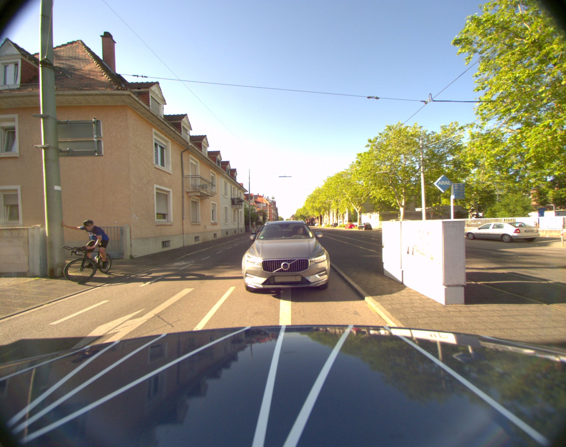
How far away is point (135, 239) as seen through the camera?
9.62 metres

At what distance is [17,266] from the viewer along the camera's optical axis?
5806 mm

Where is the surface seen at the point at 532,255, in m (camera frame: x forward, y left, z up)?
(8.35, -10.42, -1.24)

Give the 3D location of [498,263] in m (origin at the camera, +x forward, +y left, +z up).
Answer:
(6.86, -7.39, -1.30)

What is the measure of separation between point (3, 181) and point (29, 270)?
24.3 feet

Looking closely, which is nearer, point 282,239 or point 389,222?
point 282,239

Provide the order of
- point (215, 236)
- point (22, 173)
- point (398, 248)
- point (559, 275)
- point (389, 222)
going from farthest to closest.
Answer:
point (389, 222)
point (215, 236)
point (22, 173)
point (559, 275)
point (398, 248)

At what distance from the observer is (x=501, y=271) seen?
229 inches

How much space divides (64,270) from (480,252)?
15350 millimetres

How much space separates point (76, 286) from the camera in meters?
5.59

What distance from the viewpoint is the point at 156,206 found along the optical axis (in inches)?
451

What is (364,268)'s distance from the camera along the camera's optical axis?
21.8ft

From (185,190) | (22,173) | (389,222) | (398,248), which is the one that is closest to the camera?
(398,248)

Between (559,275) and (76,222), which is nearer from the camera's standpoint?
(559,275)

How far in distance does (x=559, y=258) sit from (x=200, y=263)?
1455cm

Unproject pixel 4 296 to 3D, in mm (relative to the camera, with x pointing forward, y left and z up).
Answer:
(4768, 6717, -1707)

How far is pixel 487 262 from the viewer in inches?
275

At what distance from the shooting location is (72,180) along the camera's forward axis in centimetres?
918

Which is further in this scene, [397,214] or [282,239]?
[397,214]

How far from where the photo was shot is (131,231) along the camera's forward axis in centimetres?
937

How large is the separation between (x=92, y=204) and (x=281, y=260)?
410 inches

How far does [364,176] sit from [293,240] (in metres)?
26.1

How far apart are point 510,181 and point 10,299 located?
61.0m
